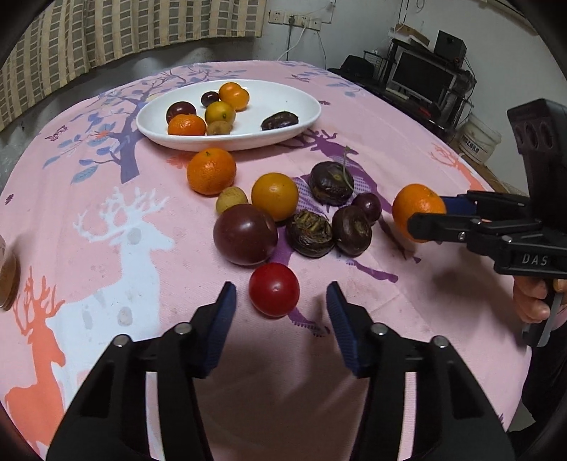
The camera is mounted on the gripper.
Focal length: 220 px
the small red tomato @ (272, 285) est. width (centimetres) = 2.9
depth to the monitor @ (424, 79) (centimetres) = 91.8
farther object (the dark cherry @ (184, 107) | the small red tomato @ (272, 285)) = dark cherry
